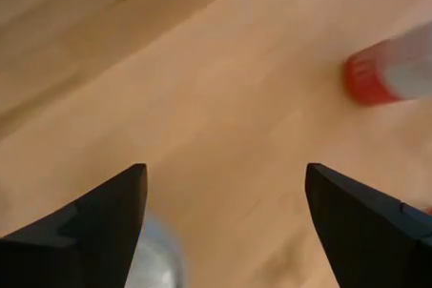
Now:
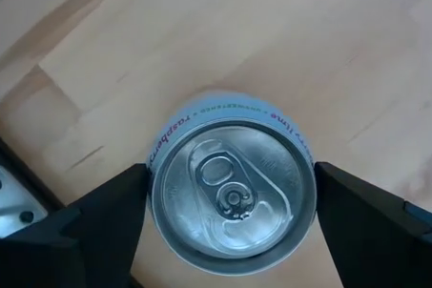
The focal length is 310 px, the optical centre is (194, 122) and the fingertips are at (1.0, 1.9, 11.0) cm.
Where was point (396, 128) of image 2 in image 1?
[264, 215]
